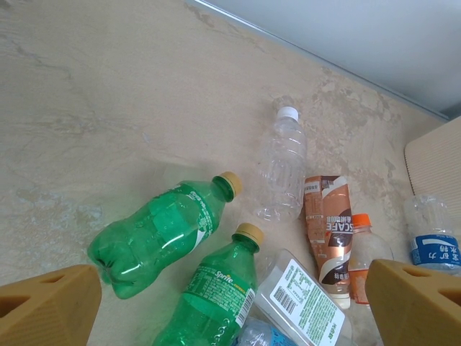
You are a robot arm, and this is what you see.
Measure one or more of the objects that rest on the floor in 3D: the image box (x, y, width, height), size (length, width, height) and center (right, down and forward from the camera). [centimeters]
- clear plastic bottle: [252, 107, 55, 114], [16.2, 5.1, 6.2], [5.8, -1.9, 36.5] cm

